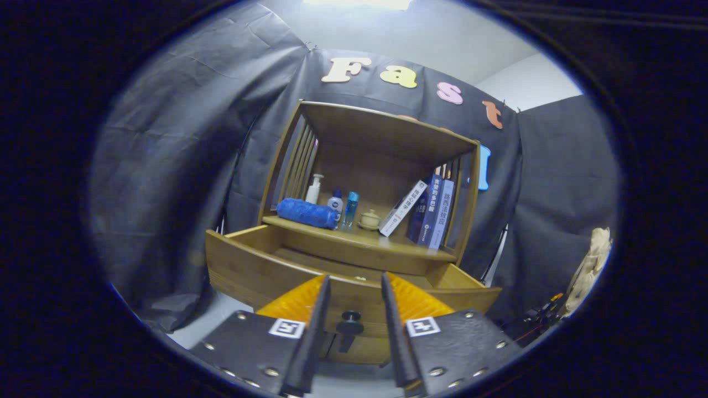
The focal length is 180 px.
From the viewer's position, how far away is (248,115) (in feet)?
2.06

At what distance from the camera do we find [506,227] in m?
0.89

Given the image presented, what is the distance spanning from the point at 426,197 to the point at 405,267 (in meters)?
0.27

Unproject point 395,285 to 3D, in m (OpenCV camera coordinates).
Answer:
(0.027, 0.066, 0.118)

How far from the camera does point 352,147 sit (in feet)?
2.47

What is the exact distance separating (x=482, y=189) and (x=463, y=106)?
63.1cm

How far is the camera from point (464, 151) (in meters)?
0.50

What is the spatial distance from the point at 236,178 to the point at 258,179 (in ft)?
0.37

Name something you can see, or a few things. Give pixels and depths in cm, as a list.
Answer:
- small dark-capped bottle (335, 202): 68.4 cm
- white pump bottle (314, 189): 67.1 cm
- rolled blue towel (307, 213): 46.4 cm
- small lidded jar (369, 219): 65.7 cm
- wooden cabinet (381, 166): 77.0 cm

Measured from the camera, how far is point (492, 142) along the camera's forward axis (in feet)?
2.78

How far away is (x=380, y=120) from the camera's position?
1.472ft

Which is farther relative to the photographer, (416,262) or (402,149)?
(402,149)

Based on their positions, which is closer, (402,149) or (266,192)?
(266,192)

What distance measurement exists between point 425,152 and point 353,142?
0.28 m

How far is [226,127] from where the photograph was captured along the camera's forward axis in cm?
53.4

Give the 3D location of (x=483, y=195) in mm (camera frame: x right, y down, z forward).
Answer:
(701, -68, 840)

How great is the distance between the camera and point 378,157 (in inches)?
30.32

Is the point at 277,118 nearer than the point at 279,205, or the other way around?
the point at 279,205
